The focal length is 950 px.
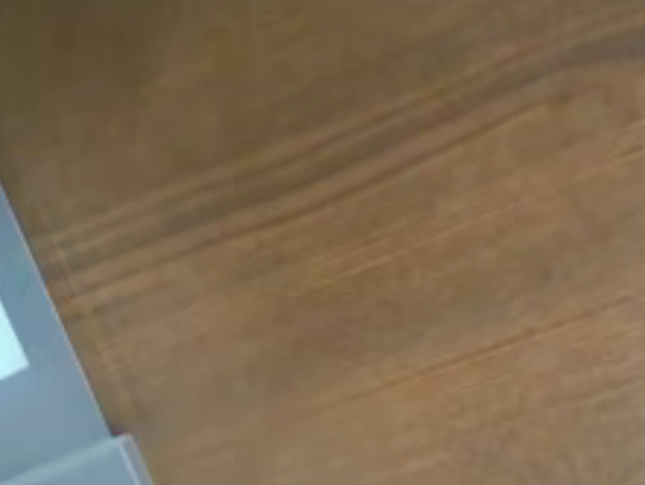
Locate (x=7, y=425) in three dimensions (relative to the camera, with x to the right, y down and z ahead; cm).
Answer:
(-12.7, 7.3, 40.7)

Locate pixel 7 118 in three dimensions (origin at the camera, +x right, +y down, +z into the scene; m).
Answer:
(-0.126, -0.051, 0.394)

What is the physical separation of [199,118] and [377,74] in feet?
0.238

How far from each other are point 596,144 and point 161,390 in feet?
0.639

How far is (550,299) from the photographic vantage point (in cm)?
33.8

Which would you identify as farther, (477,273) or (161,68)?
(161,68)

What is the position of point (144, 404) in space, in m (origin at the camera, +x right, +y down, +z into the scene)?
(-0.069, 0.064, 0.393)

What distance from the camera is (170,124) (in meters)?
0.372

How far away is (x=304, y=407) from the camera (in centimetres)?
37.2

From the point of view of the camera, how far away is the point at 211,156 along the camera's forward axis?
1.210 feet

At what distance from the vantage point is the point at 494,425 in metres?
0.350

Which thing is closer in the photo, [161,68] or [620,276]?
[620,276]

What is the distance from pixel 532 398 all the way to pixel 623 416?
33 mm

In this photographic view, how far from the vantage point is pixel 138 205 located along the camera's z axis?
15.01 inches

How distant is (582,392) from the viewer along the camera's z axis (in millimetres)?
339

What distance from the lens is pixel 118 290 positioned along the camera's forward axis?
0.389 metres

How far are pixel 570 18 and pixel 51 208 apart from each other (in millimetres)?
218

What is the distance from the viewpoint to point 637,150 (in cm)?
32.1

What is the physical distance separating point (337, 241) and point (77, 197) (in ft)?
0.357

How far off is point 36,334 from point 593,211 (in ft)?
0.742
